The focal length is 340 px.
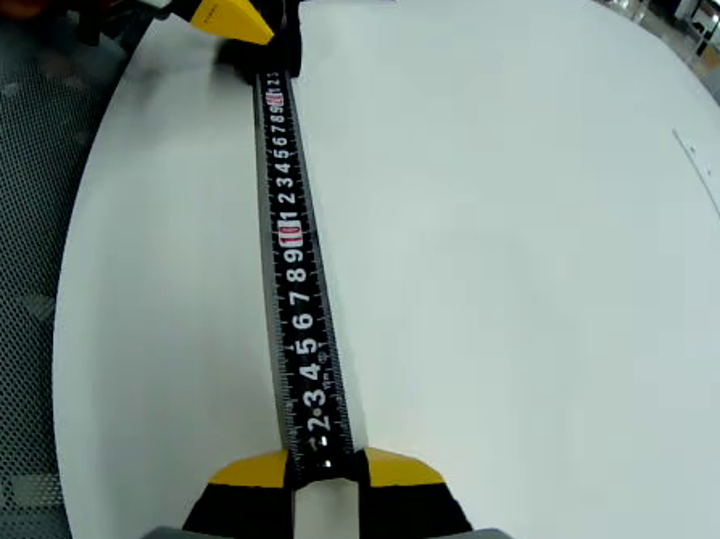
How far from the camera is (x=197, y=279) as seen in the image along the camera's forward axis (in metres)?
0.150

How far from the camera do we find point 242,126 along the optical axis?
0.190 m

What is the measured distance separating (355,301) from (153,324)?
97 mm

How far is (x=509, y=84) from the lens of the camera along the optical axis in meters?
0.227

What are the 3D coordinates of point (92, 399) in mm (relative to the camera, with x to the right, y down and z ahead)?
(-132, 63, 121)

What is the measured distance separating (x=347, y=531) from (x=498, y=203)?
17.9 cm

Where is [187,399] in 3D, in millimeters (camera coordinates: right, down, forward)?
(-75, 57, 128)

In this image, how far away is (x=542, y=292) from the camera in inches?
6.24

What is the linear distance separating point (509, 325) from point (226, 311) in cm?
13.3

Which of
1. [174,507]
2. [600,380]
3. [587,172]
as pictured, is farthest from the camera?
[587,172]

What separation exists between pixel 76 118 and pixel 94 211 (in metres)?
0.119

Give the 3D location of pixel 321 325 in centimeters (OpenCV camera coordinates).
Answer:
(-1.5, 2.2, 13.4)

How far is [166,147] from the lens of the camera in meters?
0.183

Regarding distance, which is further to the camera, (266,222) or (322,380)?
(266,222)

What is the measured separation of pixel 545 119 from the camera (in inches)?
8.40

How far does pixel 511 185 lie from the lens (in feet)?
0.601

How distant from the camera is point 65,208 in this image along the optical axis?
0.178 meters

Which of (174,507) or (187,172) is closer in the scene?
(174,507)

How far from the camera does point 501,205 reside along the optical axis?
17.7 centimetres

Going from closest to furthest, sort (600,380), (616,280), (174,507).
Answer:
(174,507)
(600,380)
(616,280)

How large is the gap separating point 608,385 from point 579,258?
0.241ft

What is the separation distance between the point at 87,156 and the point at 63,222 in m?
0.066

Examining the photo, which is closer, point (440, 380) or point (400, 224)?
point (440, 380)
